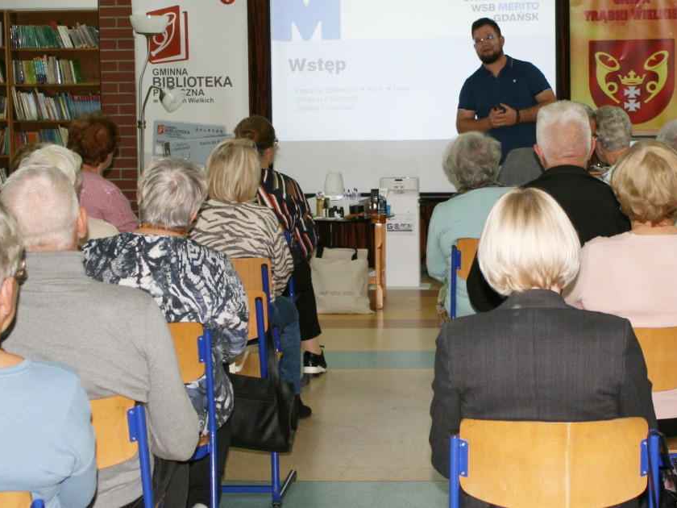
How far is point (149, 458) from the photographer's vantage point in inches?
85.3

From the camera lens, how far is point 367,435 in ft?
13.4

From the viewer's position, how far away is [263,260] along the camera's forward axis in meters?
3.54

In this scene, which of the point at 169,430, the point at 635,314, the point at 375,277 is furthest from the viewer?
the point at 375,277

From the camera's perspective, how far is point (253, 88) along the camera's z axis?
809 cm

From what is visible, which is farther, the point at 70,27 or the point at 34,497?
the point at 70,27

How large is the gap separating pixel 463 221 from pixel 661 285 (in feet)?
4.46

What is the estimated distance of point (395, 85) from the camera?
8060mm

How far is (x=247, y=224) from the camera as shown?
3.73 m

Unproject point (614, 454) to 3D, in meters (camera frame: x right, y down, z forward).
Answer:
(0.53, 0.38, 1.82)

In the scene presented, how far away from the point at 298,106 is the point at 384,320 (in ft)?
8.65

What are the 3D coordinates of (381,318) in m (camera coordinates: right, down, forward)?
(0.29, 0.44, 6.32)

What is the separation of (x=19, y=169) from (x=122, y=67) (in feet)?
20.5

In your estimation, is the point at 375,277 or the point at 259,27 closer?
the point at 375,277

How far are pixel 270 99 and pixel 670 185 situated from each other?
18.8 ft

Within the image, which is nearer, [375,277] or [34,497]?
[34,497]

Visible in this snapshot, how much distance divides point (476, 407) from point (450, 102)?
6.31 m

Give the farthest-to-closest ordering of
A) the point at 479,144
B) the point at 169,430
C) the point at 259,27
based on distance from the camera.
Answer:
the point at 259,27
the point at 479,144
the point at 169,430

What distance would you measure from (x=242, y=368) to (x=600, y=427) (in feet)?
6.30

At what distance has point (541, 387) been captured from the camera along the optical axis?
6.39 ft

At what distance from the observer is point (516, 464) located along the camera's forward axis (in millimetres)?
1805

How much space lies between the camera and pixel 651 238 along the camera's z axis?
2.72 meters

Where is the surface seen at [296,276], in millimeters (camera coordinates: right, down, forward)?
(-207, 110, 4645)
